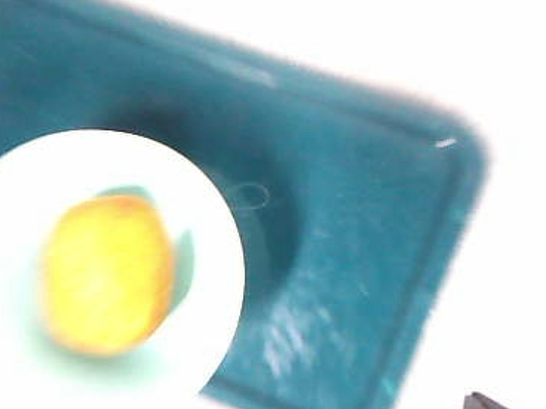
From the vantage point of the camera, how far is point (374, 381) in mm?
311

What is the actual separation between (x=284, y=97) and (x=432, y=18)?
0.242ft

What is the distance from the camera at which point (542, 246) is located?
0.31 metres

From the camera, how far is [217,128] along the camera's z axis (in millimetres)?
317

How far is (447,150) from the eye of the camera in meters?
0.31

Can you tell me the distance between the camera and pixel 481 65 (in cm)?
31.4

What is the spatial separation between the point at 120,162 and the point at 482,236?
0.17 metres

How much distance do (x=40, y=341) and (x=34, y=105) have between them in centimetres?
11.4

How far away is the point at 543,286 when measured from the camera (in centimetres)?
31.3

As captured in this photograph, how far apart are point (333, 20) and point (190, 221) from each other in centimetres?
11.4

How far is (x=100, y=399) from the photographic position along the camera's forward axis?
0.30 metres

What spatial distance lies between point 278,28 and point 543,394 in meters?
0.21

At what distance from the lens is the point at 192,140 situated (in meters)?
0.32

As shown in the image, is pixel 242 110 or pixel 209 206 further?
pixel 242 110

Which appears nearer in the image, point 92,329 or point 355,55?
point 92,329

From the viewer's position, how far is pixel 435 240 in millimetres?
310

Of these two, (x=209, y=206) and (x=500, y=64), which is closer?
(x=209, y=206)

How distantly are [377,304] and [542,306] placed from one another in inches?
2.87

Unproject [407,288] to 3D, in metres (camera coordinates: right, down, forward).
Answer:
(0.061, 0.039, 0.311)

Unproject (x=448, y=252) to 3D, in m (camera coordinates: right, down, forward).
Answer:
(0.079, 0.022, 0.310)

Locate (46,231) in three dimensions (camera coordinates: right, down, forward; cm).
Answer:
(-10.3, 1.2, 29.9)
